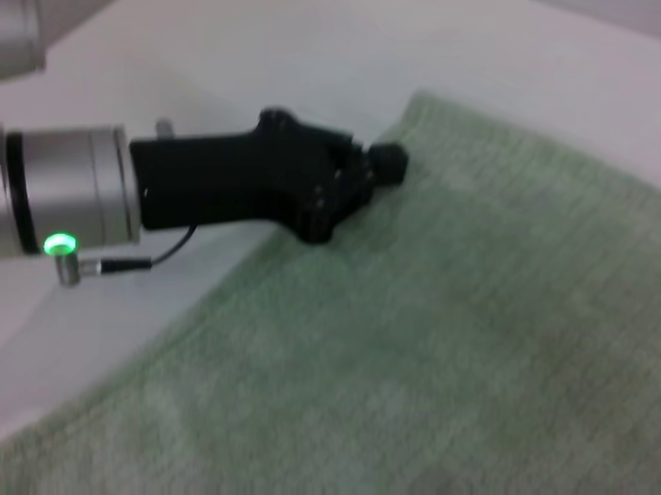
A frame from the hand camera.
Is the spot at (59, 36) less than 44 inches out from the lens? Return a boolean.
true
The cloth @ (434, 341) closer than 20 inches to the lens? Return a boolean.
true
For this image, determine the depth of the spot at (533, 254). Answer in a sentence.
Looking through the camera, the spot at (533, 254) is about 12.0 inches away.
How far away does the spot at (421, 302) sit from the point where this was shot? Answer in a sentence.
The z-distance from the camera to the spot at (421, 302) is 12.1 inches.
